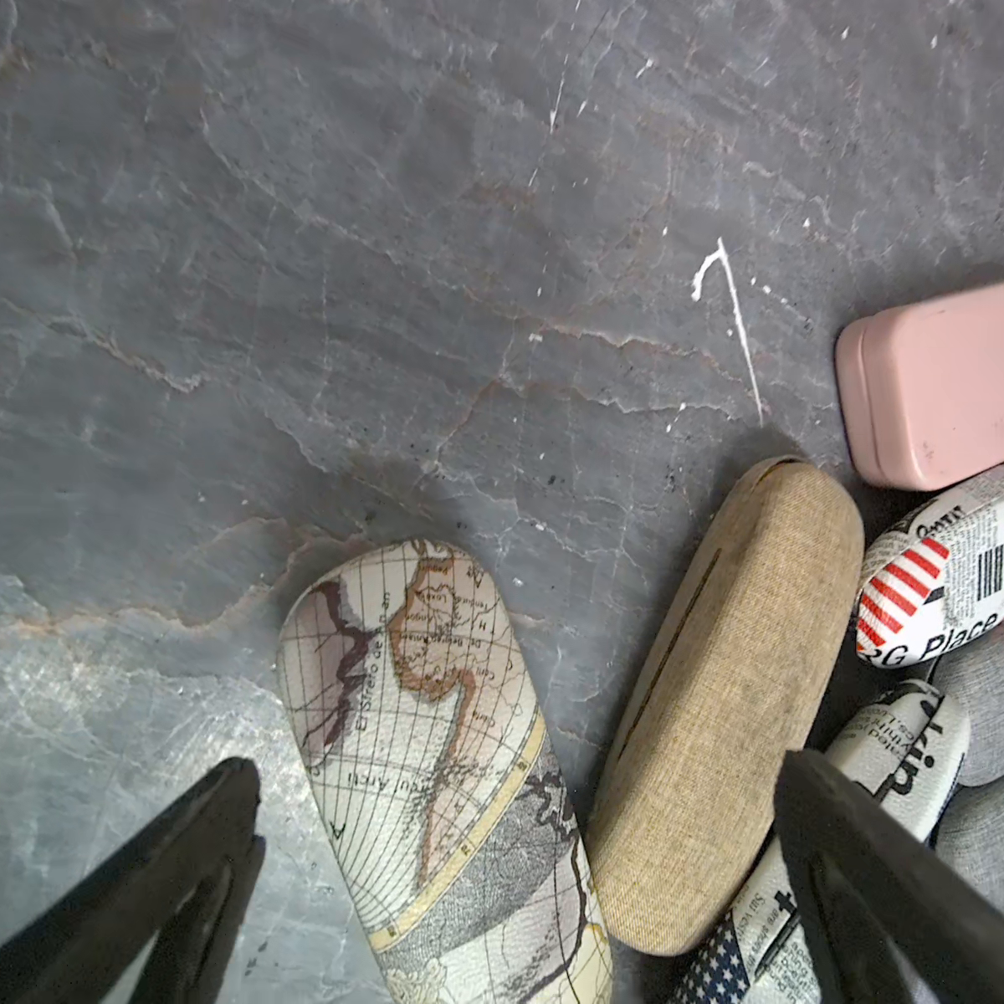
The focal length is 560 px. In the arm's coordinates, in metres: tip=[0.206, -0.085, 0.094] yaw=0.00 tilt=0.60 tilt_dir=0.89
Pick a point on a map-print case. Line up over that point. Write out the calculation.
Map-print case: pixel (442, 739)
Going straight down, the gripper lands at: (439, 689)
Gap right in the picture ≈ 0.001 m
Gap up in the picture ≈ -0.013 m
Picture right, in the arm's axes = (cos(yaw), sin(yaw)) = (cos(0.00), sin(0.00)) = (1.000, 0.000)
Picture up, in the arm's axes = (-sin(yaw), cos(yaw)) = (0.000, 1.000)
Move = gap right * picture right + gap up * picture up = 0.001 * (1.000, 0.000) + (-0.013) * (0.000, 1.000) = (0.001, -0.013) m
Target = tip + move = (0.206, -0.085) + (0.001, -0.013) = (0.207, -0.098) m
Distance to move = sqrt(0.001^2 + (-0.013)^2) = 0.013 m
Lined up before the move (within 0.02 m)? 0.013 < 0.02, so yes
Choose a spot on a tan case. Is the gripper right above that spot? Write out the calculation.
Tan case: pixel (720, 695)
Going straight down, the gripper lands at: (439, 689)
Gap right in the picture ≈ 0.093 m
Gap up in the picture ≈ -0.016 m
Picture right, in the arm's axes = (cos(yaw), sin(yaw)) = (cos(0.00), sin(0.00)) = (1.000, 0.000)
Picture up, in the arm's axes = (-sin(yaw), cos(yaw)) = (0.000, 1.000)
Move = gap right * picture right + gap up * picture up = 0.093 * (1.000, 0.000) + (-0.016) * (0.000, 1.000) = (0.093, -0.016) m
Target = tip + move = (0.206, -0.085) + (0.093, -0.016) = (0.299, -0.101) m
Distance to move = sqrt(0.093^2 + (-0.016)^2) = 0.094 m
Lined up (within 0.02 m)? 0.094 >= 0.02, so no
